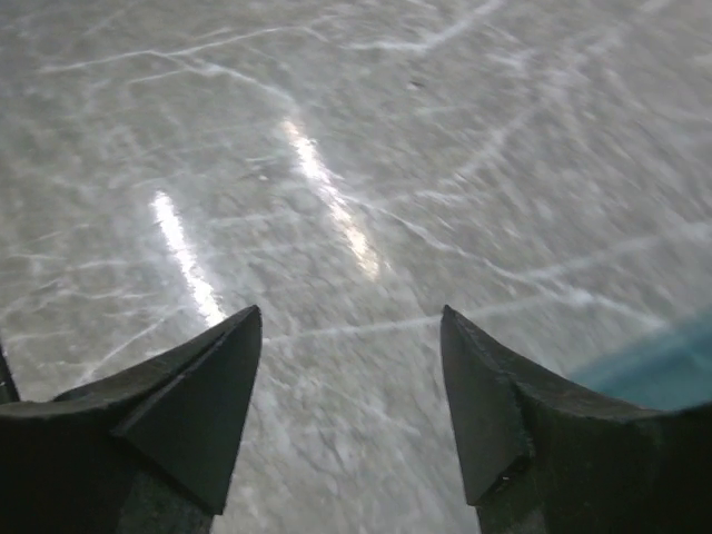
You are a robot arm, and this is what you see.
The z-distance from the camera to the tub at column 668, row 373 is 337mm.
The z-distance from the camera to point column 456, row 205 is 371mm.
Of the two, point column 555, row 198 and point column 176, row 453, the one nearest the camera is point column 176, row 453.
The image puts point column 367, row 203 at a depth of 373mm.
